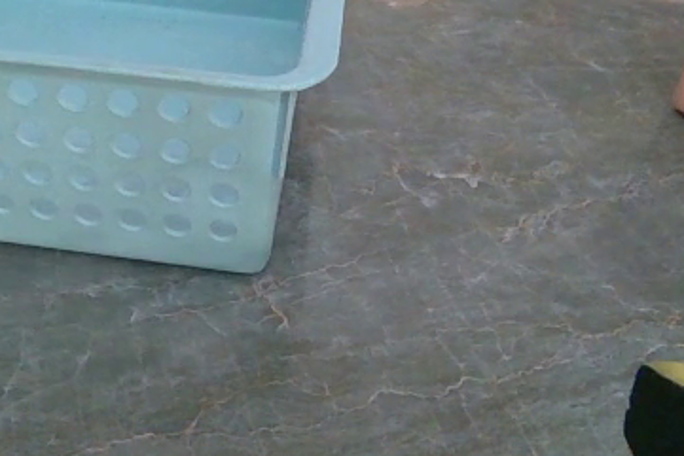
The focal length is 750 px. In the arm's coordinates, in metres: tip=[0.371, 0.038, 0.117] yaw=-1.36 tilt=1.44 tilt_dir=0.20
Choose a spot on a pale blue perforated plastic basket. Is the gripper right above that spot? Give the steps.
Pale blue perforated plastic basket: at (40, 91)
Spot straight below the gripper: below the image
Offset right in the image: about -0.060 m
Offset up in the image: about 0.124 m
Image right, in the arm's axes = (cos(yaw), sin(yaw)) = (cos(-1.36), sin(-1.36)) = (0.209, -0.978)
Image up, in the arm's axes = (-sin(yaw), cos(yaw)) = (0.978, 0.209)
Move = offset right * image right + offset up * image up = -0.060 * (0.209, -0.978) + 0.124 * (0.978, 0.209) = (0.109, 0.085) m
Goal = tip + move = (0.371, 0.038) + (0.109, 0.085) = (0.480, 0.123) m
Length of the move = sqrt(0.109^2 + 0.085^2) = 0.138 m
Lined up (within 0.02 m)? 0.138 >= 0.02, so no
